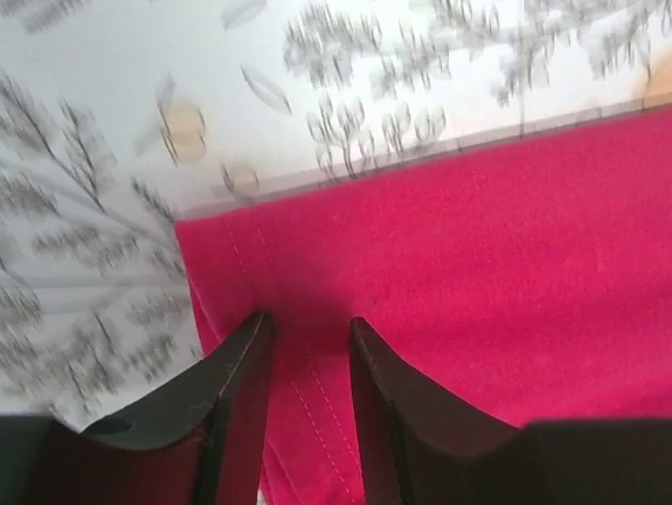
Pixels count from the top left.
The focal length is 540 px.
[request] Which of the two, the point at (62, 249) or the point at (520, 386), is further from the camera?
A: the point at (62, 249) B: the point at (520, 386)
[reply] B
[request] Which of the two, the point at (356, 367) or the point at (316, 247), is further from the camera?
A: the point at (316, 247) B: the point at (356, 367)
[reply] A
[request] How far from the camera would you say the point at (331, 465) is?
A: 12.1 in B: 6.6 in
[reply] B
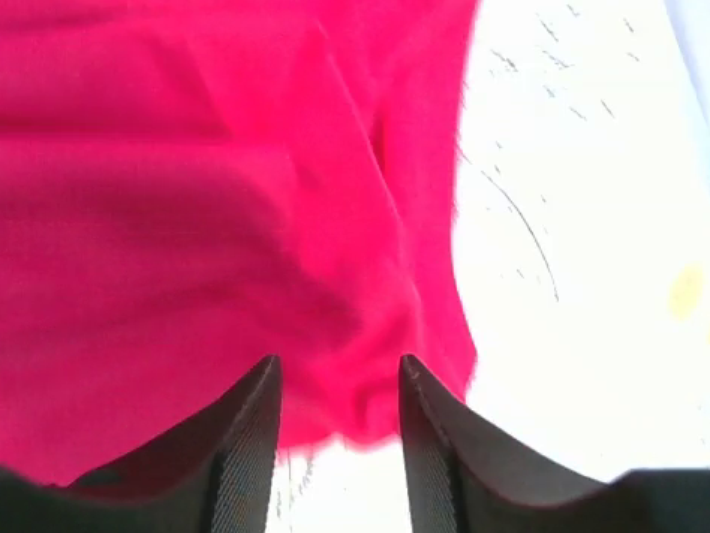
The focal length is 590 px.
[request] Which of the two, the point at (587, 184) or the point at (114, 35), is further from the camera?
A: the point at (114, 35) B: the point at (587, 184)
[reply] B
[request] Which of the two, the point at (499, 388) or the point at (83, 240), is further from the camera?
A: the point at (499, 388) B: the point at (83, 240)
[reply] A
[request] How far from the camera would you say the point at (246, 378) is?
A: 2.6 in B: 0.8 in C: 4.9 in D: 1.4 in
[reply] C
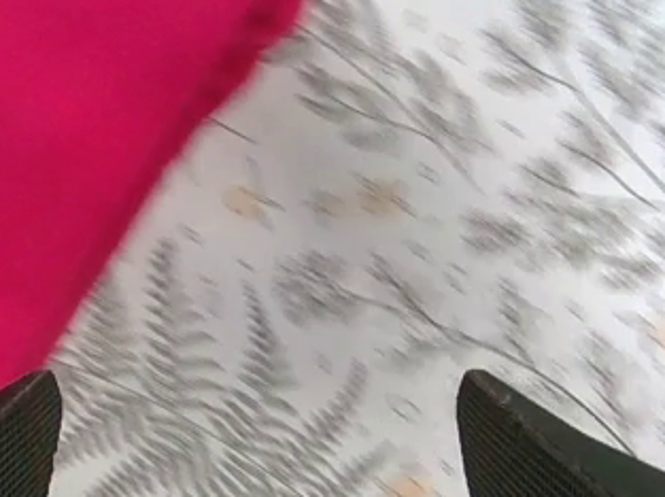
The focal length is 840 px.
[request] Which of the two, the point at (547, 430) or the point at (415, 442), is further from the camera?
A: the point at (547, 430) B: the point at (415, 442)
[reply] B
[request] How far from the camera would you say the point at (145, 9) is?
A: 9.2 in B: 17.8 in
[reply] A
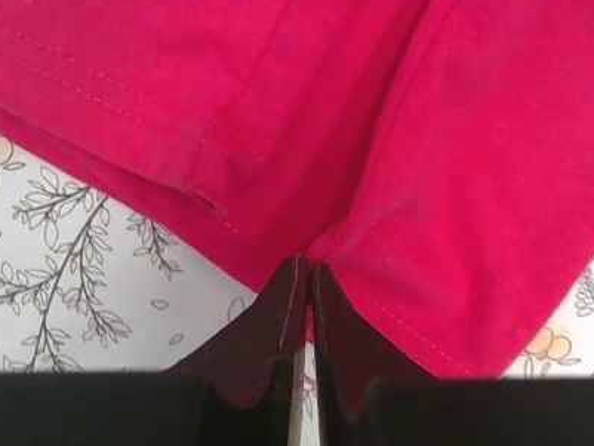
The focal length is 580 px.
[request] Which of the two, the point at (538, 83) or the point at (224, 374), is further from the camera?
A: the point at (538, 83) B: the point at (224, 374)
[reply] A
[request] How far from the camera would you say the point at (516, 138) is?
A: 11.7 in B: 6.5 in
[reply] B
